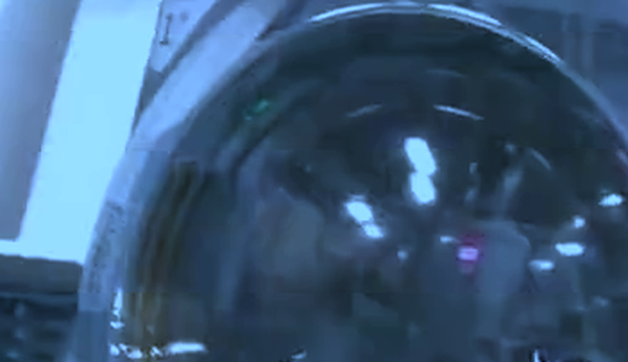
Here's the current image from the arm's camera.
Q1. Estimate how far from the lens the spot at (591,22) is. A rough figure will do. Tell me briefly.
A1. Looks like 35 cm.

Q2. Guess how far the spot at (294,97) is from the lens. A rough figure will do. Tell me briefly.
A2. Roughly 47 cm from the viewpoint.

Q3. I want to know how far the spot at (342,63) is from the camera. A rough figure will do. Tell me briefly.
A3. It's roughly 45 cm from the lens.

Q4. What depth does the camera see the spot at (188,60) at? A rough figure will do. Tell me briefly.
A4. The spot at (188,60) sits about 51 cm away.

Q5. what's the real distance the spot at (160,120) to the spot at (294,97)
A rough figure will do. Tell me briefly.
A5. 11 cm

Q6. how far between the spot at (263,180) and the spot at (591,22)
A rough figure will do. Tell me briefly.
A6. It's about 28 cm.

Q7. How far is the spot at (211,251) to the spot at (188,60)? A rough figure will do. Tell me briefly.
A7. About 16 cm, straight-line.

